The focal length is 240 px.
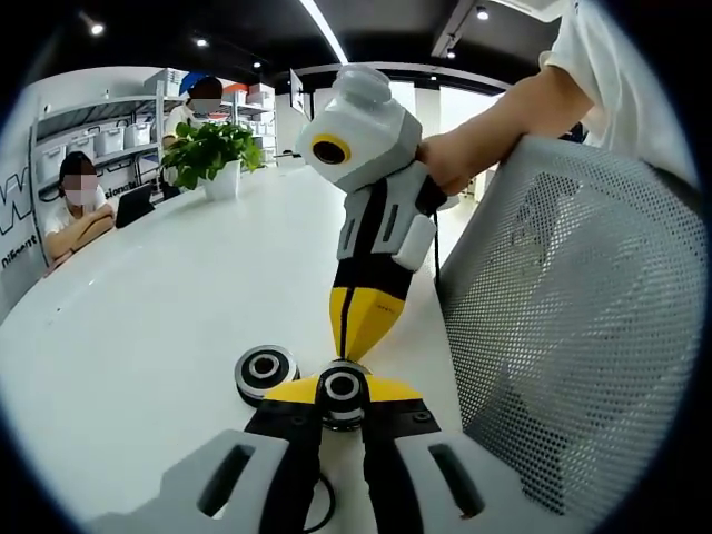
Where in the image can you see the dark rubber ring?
[343,368]

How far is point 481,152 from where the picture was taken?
0.18 metres

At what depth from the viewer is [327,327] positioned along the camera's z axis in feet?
0.63

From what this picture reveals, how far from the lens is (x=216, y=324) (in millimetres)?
189

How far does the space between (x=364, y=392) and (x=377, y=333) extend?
40mm

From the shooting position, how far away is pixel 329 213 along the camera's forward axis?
1.563 ft

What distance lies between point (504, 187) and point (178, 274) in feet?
1.35

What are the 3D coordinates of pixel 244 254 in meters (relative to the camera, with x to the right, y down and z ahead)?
(-0.153, -0.023, 0.316)

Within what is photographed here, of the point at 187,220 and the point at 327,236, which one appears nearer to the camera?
the point at 327,236

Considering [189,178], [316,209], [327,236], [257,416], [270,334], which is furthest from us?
[189,178]

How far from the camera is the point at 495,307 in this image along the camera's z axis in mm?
165

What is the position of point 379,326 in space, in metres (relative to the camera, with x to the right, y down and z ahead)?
(0.018, 0.034, 0.137)

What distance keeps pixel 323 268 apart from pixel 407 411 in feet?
0.71

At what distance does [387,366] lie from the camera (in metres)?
0.16

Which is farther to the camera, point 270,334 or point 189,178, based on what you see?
point 189,178

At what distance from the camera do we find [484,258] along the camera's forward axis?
0.650 ft

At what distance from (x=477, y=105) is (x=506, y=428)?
256.03 inches

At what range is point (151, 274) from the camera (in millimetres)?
269
